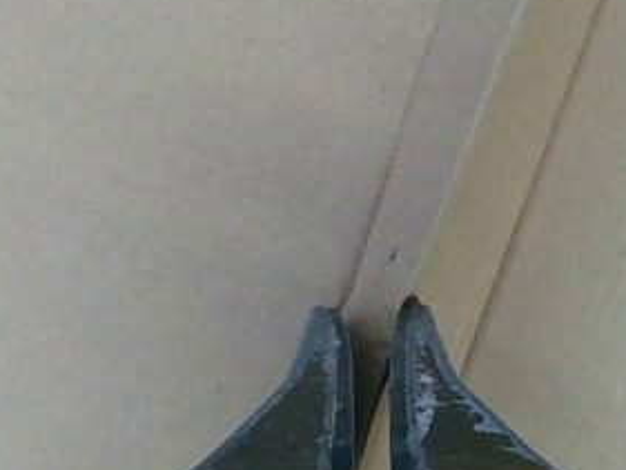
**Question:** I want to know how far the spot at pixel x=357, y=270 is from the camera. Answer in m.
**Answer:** Approximately 0.145 m.

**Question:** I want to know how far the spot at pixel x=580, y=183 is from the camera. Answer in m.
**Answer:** Approximately 0.177 m.

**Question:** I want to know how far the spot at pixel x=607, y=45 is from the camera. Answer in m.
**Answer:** Approximately 0.175 m.

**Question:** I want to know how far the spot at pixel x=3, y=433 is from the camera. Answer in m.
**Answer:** Approximately 0.177 m.

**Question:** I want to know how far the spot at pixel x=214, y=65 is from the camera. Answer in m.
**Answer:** Approximately 0.159 m.

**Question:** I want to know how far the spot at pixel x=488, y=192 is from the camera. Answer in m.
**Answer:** Approximately 0.158 m.

